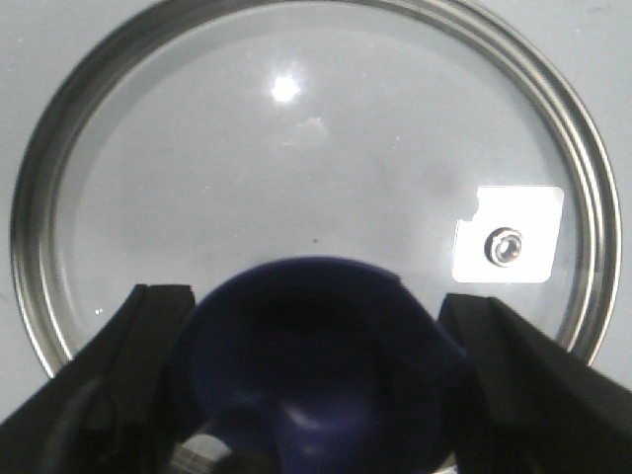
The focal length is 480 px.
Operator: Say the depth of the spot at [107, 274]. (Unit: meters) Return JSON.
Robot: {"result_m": 0.154}
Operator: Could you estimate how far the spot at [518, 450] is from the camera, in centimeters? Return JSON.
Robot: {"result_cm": 7.5}
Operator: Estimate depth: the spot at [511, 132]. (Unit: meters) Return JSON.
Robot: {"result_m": 0.138}
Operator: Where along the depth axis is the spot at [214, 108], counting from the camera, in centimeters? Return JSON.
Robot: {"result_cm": 13.8}
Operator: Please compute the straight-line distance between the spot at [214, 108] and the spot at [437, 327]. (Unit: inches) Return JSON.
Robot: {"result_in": 3.4}
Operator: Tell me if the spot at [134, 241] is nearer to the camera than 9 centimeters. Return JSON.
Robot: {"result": false}
